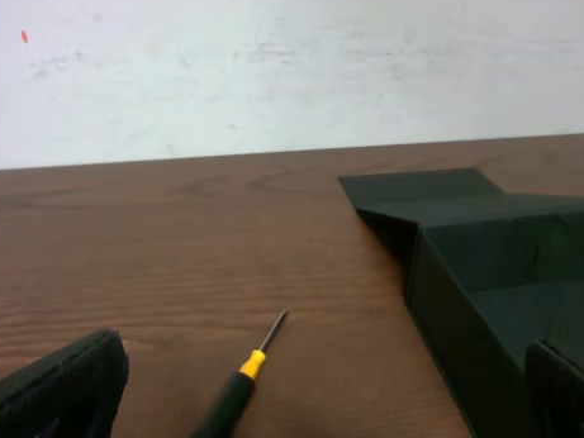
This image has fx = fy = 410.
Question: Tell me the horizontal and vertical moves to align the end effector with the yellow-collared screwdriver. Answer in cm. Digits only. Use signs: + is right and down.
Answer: (-6.2, +14.5)

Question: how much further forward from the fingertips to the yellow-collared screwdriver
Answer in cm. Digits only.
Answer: 9.3

